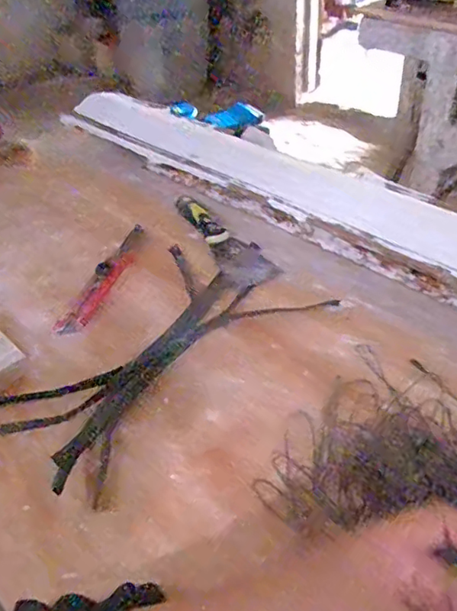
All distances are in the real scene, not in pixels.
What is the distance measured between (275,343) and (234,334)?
0.134 feet

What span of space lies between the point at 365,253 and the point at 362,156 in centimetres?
188.6

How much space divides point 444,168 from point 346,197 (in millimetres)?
910

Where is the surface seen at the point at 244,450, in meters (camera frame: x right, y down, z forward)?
(0.012, 0.116, 0.463)

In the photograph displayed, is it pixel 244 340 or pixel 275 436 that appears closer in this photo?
pixel 275 436

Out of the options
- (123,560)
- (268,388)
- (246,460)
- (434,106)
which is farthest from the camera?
(434,106)

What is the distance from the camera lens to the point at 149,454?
0.458 meters

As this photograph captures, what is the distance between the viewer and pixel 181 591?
0.387 metres

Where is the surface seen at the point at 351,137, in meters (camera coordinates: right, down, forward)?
(0.560, -0.765, 2.530)

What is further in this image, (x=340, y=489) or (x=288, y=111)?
(x=288, y=111)

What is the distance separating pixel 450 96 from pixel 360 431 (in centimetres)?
115.2

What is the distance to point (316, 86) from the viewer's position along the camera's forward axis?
2.754 m

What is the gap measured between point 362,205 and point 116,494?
0.441 metres

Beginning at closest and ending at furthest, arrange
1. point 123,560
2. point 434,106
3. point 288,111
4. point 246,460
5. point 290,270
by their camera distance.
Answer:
point 123,560
point 246,460
point 290,270
point 434,106
point 288,111

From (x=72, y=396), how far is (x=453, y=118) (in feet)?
4.083

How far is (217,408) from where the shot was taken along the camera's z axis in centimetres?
49.1

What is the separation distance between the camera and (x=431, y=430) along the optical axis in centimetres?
46.6

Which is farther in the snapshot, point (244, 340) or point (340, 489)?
point (244, 340)

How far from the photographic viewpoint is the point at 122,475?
44.3cm

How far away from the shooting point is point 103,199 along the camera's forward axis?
761 mm

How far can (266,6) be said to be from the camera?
2.571 meters

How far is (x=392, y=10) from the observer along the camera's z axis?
4.548 feet

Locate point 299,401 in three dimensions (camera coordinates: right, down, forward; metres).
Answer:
(0.060, 0.081, 0.492)
